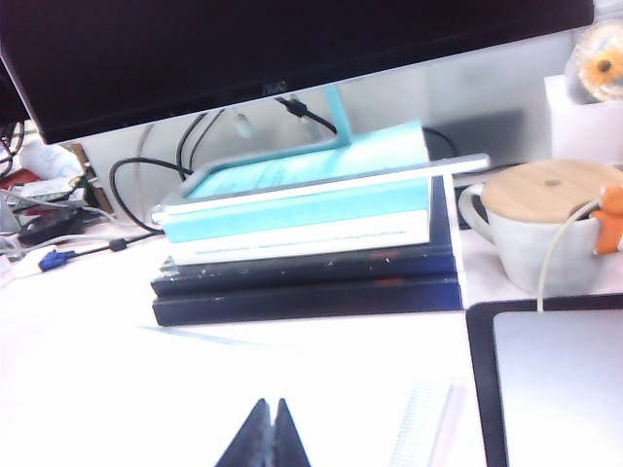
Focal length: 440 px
Prompt: What's the z-distance of the lidded mug located at (530, 234) from the camera?
(A) 128 in
(B) 27 in
(C) 59 in
(D) 13 in
Response: D

Prompt: Can you tell how far the surface at (257, 394) is from the camera?
(A) 7 in
(B) 13 in
(C) 25 in
(D) 49 in
Response: B

Prompt: Is it the surface at (498, 17) or the surface at (327, 139) that's closer to the camera?
(A) the surface at (327, 139)
(B) the surface at (498, 17)
Response: B

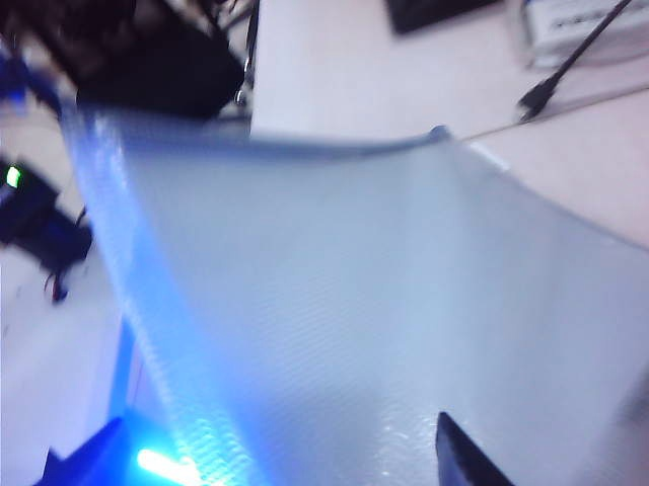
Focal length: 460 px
Prompt: What's the z-distance of the surface at (139, 70) from the camera?
(A) 126 in
(B) 58 in
Response: B

Prompt: Can you tell how far the surface at (490, 146) is from the camera?
(A) 17 in
(B) 31 in
(C) 5 in
(D) 9 in
Response: A

Prompt: Is it the surface at (99, 58) or the surface at (554, 304) that's closer to the camera?
(A) the surface at (554, 304)
(B) the surface at (99, 58)
Response: A

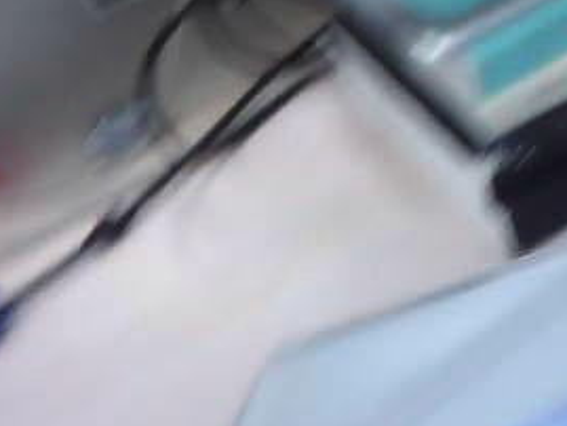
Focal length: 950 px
Prompt: What's the z-distance of the surface at (553, 315) from the camera?
(A) 18 in
(B) 8 in
Response: A

Prompt: Can you tell how far the surface at (418, 321) is from the camera?
(A) 40 in
(B) 9 in
(C) 86 in
(D) 19 in
Response: D

Prompt: Is it the surface at (546, 237) or the surface at (205, 13) that's closer to the camera?
(A) the surface at (546, 237)
(B) the surface at (205, 13)
Response: A

